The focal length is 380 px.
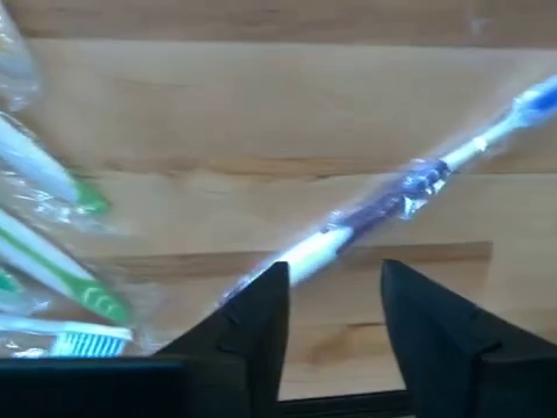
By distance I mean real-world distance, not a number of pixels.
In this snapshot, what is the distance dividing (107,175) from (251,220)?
6.0 cm

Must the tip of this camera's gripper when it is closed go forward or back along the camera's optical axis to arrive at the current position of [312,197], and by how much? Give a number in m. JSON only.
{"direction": "forward", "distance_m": 0.054}

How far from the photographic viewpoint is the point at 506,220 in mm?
169

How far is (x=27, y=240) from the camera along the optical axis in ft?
0.523

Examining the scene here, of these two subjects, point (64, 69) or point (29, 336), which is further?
point (29, 336)

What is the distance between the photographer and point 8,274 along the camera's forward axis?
16.2 centimetres

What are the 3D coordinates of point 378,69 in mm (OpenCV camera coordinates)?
(39, -54, 143)

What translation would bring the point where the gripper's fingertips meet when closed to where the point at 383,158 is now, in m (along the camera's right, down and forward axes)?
(0.026, -0.040, 0.048)

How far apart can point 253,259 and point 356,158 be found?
0.064 metres

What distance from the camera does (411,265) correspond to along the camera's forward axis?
0.579 feet

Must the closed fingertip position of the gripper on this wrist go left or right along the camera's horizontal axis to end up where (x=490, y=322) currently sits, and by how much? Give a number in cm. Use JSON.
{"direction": "right", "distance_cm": 2.0}

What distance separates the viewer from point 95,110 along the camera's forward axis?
0.146 meters

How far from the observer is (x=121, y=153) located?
0.498ft

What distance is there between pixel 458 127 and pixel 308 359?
13.5 centimetres

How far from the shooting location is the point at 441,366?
6.7cm

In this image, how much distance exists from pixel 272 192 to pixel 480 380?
4.52 inches

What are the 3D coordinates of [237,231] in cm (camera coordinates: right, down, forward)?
(-1.8, 1.0, 16.6)

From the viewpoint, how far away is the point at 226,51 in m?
0.139

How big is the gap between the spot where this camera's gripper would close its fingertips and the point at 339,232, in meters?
0.061

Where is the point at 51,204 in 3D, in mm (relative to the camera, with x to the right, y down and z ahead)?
(-91, -2, 158)

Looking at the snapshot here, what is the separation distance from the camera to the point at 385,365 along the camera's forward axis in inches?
7.85

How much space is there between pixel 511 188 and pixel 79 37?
18.5 cm

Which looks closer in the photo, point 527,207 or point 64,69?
point 64,69

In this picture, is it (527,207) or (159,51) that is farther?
(527,207)

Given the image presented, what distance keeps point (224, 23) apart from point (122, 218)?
88 mm
